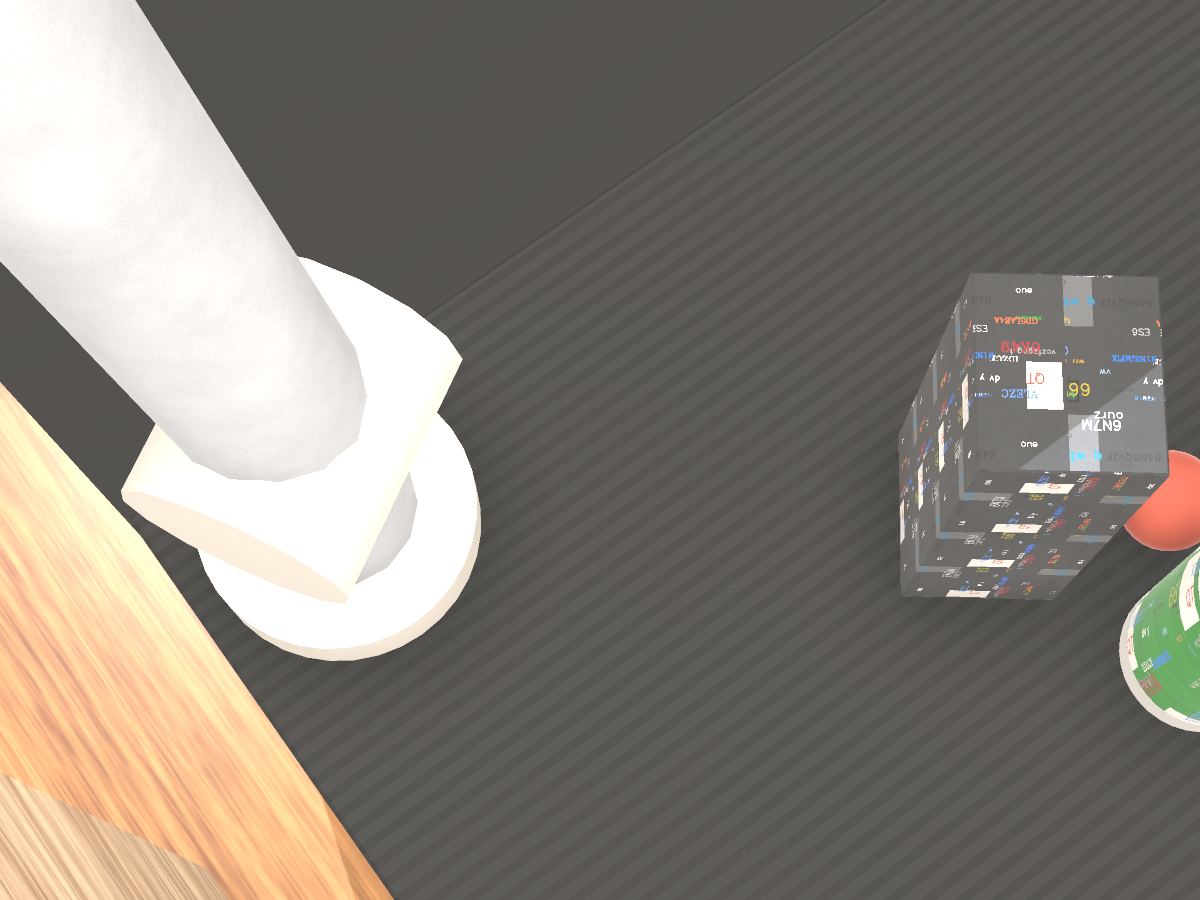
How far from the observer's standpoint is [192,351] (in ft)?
1.960

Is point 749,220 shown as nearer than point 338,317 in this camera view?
No

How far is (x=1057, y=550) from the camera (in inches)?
31.25

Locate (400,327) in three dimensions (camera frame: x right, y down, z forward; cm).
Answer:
(-7.1, -4.3, 72.4)

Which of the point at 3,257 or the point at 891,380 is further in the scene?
the point at 891,380

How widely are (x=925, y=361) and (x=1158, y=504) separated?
0.123 m

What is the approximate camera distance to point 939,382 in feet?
2.563

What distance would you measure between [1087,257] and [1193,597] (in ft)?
0.711

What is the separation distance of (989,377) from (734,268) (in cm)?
24.0

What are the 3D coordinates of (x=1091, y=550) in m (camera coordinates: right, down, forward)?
(0.190, 0.039, 0.792)

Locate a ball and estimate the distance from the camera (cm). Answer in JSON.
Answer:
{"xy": [1171, 508], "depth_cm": 84.7}

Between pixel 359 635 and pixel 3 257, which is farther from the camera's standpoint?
pixel 359 635

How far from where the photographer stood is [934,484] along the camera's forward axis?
78.8 cm

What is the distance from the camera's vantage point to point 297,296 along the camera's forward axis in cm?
63.2

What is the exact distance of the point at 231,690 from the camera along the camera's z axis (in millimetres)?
1709

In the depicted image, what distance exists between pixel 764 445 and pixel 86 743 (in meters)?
0.972

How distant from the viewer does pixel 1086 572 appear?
0.881 meters

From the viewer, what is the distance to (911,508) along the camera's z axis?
851 mm
